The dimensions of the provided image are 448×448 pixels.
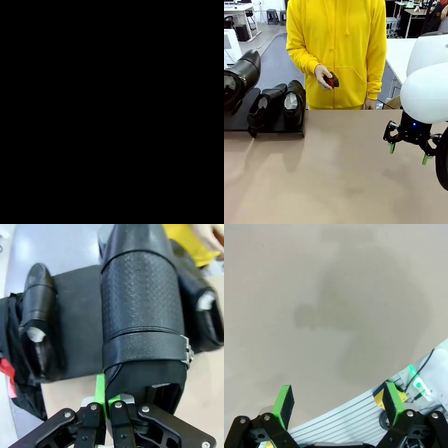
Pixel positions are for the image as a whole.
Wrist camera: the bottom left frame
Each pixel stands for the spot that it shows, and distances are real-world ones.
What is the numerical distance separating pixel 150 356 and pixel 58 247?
6.310 ft

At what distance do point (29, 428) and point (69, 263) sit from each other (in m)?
1.629

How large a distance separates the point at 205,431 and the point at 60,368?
434mm

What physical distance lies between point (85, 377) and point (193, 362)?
0.300 metres

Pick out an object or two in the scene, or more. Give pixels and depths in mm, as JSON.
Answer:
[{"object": "carried shoe", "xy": [143, 308], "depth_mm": 121}]

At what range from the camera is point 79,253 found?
5.232 feet

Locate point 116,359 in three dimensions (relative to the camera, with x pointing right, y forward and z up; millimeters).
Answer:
(3, 118, -16)

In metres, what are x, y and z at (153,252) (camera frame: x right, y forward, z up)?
(0.036, 0.131, 0.072)

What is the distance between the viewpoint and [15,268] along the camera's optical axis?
1.647 meters

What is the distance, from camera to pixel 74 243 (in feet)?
5.344

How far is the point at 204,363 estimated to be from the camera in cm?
42.6

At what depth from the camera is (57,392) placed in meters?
0.439

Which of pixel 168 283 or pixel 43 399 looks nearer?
pixel 168 283

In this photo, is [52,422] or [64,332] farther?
[64,332]

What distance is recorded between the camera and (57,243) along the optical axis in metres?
1.654

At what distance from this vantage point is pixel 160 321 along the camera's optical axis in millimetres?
119

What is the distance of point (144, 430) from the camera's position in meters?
0.092

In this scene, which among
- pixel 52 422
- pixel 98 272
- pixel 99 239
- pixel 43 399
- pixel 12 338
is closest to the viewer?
pixel 52 422
